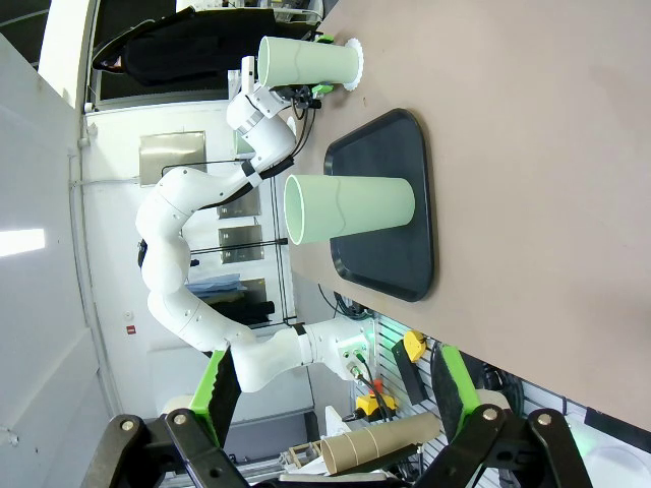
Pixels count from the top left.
- How far away does the spot at pixel [343, 441] sit from the point where this was shot in centimetres? Answer in JSON.
- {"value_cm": 66.4}
- How far away does the spot at pixel [395, 332] sit from the point where this was shot in centimetres? Answer in JSON.
- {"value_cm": 87.7}
- How far away does the spot at pixel [388, 119] sit from the point where this was shot in centimetres? Answer in JSON.
- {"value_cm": 49.1}
- How far away does the spot at pixel [459, 262] sit from the point where this was shot in centimetres? Answer in JSON.
- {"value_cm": 41.0}
- How far away does the spot at pixel [622, 263] sit from the point where this was shot in centimetres? Answer in JSON.
- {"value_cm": 21.7}
- How far away does the spot at pixel [135, 122] sit from the point where this was shot in centimetres? Answer in JSON.
- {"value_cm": 365.1}
